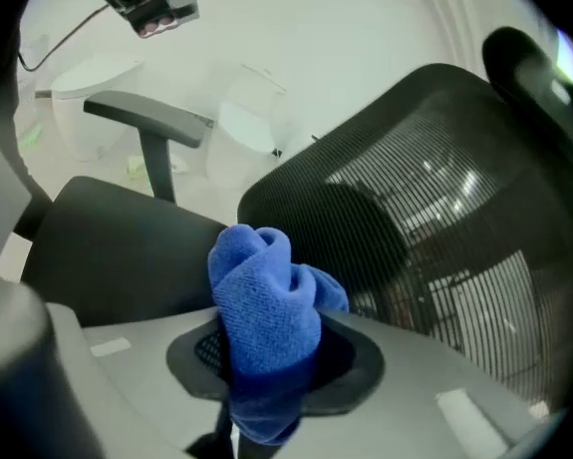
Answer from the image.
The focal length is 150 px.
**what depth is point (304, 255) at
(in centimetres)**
15.7 centimetres

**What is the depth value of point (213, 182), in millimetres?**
987 millimetres

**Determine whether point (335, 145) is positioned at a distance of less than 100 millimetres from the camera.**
no

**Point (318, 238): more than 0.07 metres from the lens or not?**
yes

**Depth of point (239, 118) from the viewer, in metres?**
0.778 metres

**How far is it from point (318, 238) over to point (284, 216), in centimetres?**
6.0 centimetres

